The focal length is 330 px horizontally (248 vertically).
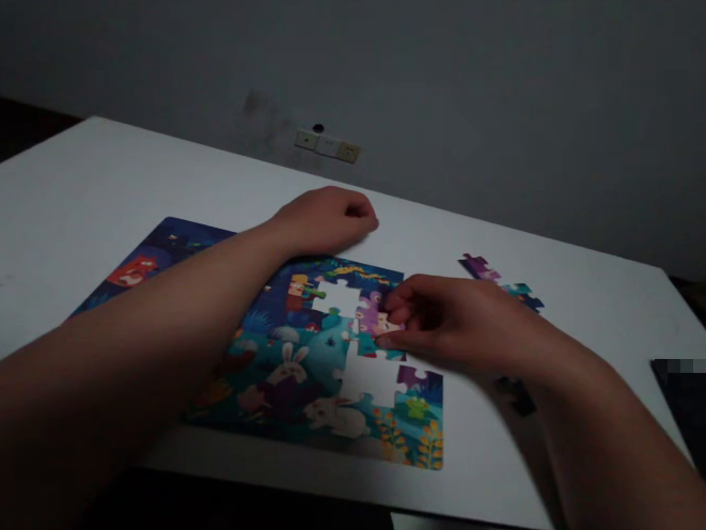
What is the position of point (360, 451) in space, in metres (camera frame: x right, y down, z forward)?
(0.005, 0.178, 0.229)

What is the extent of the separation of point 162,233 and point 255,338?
17.0cm

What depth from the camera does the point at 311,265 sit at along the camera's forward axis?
0.345 metres

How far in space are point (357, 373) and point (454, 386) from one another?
0.092 m

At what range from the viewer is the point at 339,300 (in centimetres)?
32.3

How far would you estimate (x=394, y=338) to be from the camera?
28.6cm

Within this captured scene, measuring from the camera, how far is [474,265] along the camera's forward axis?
42.3cm

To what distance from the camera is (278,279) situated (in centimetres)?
31.8

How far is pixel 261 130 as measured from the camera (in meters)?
1.223

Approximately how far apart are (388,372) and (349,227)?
18.2 cm

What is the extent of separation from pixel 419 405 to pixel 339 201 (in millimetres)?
252

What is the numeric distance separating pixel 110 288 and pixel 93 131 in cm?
30.1

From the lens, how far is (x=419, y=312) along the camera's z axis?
1.026ft

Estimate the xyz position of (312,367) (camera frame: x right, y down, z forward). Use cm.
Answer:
(-3.4, 11.2, 26.4)

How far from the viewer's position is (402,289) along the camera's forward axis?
0.295m

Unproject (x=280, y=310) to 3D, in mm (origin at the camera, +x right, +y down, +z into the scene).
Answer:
(-67, 55, 294)

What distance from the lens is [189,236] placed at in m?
0.322

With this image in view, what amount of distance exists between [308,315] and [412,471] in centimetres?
17.4
